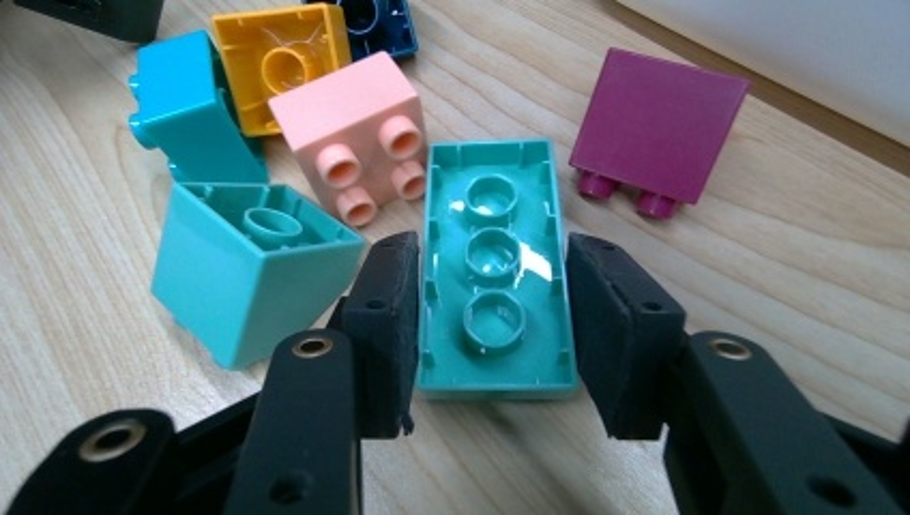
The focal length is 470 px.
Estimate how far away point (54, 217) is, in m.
0.14
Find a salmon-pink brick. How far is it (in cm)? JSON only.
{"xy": [348, 116], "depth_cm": 10.5}
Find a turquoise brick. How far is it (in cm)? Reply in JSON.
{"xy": [256, 254], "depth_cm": 8.9}
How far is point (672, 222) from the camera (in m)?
0.12
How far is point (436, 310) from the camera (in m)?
0.09
